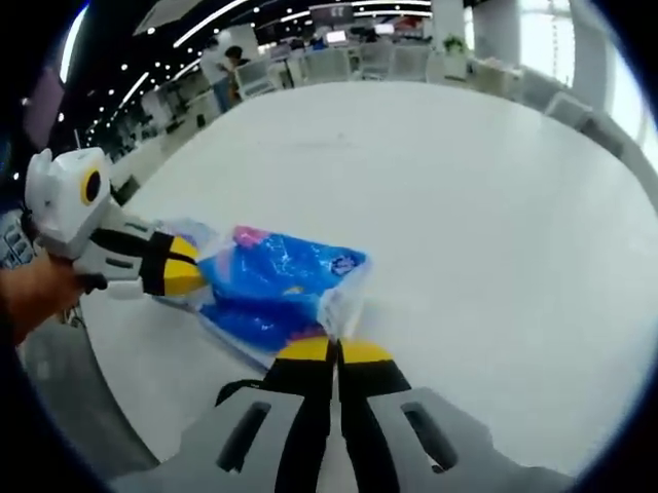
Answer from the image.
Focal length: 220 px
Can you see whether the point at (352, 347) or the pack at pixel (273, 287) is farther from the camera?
My answer is the pack at pixel (273, 287).

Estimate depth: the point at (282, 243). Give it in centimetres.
I'd estimate 17.7 centimetres.

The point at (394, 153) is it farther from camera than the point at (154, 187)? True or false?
False.

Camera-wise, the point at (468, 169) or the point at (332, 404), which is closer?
That's the point at (332, 404).

